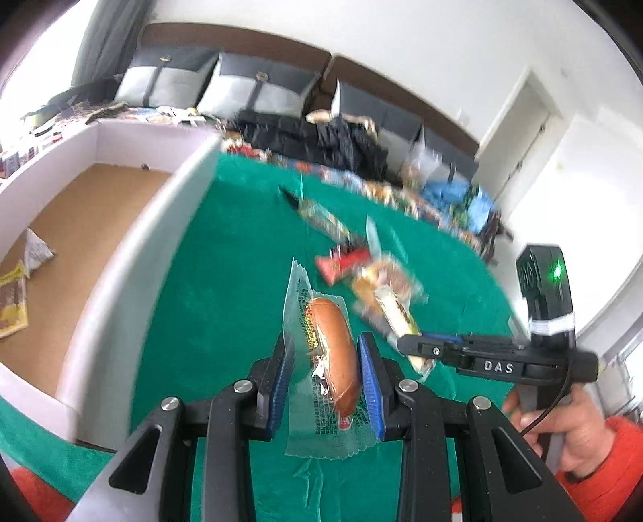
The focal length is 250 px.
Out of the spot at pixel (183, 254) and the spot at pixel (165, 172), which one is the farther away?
spot at pixel (165, 172)
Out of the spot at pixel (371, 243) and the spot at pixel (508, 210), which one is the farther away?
spot at pixel (508, 210)
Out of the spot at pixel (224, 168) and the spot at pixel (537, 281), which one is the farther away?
spot at pixel (224, 168)
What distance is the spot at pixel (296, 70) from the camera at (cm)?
99.9
